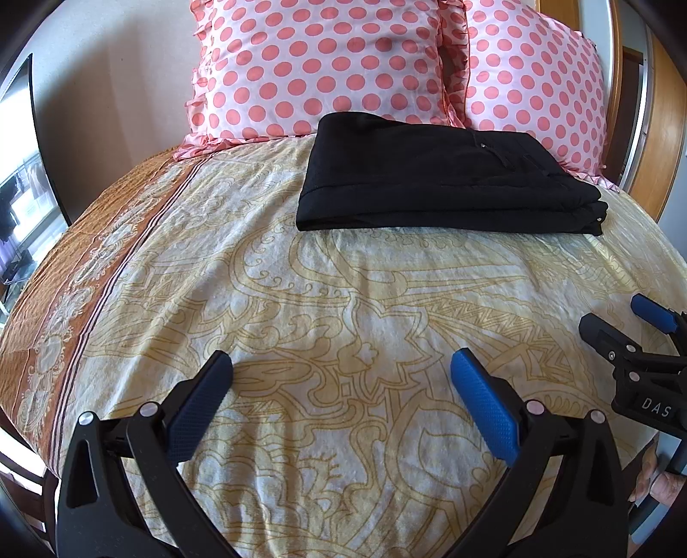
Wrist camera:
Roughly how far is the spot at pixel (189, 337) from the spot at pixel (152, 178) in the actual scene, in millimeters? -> 341 mm
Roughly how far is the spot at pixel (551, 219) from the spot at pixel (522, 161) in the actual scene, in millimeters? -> 130 mm
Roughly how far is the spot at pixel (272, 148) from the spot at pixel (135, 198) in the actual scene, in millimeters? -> 209 mm
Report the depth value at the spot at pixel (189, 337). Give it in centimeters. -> 12.3 cm
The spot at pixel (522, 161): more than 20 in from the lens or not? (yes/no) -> no
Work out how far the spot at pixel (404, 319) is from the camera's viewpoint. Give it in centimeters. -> 13.3 cm
